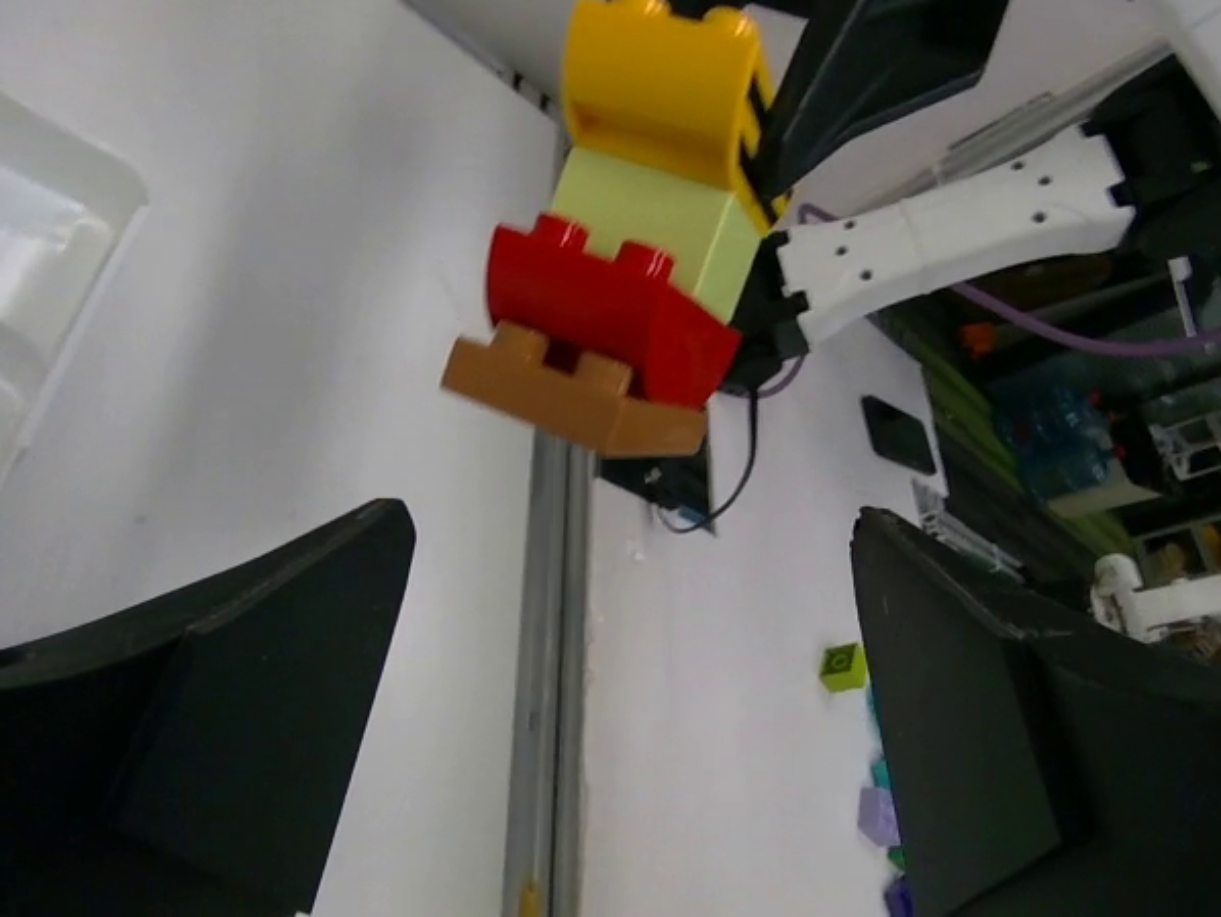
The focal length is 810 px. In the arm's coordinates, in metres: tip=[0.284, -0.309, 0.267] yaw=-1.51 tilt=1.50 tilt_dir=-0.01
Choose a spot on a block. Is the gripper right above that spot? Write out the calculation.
Block: pixel (623, 201)
Where the gripper would land: (166, 741)
Error right in the picture: about -0.029 m, ignoring height (the point only appears right of the landing spot because of the viewpoint)
Error up in the picture: about 0.040 m
Picture right, in the arm's axes = (cos(yaw), sin(yaw)) = (cos(-1.51), sin(-1.51)) = (0.061, -0.998)
Picture up, in the arm's axes = (-sin(yaw), cos(yaw)) = (0.998, 0.061)
Move = error right * picture right + error up * picture up = -0.029 * (0.061, -0.998) + 0.040 * (0.998, 0.061) = (0.038, 0.031) m
Target = tip + move = (0.284, -0.309) + (0.038, 0.031) = (0.322, -0.278) m
Length of the move = sqrt(0.038^2 + 0.031^2) = 0.049 m
Lined up (within 0.02 m)? 0.049 >= 0.02, so no
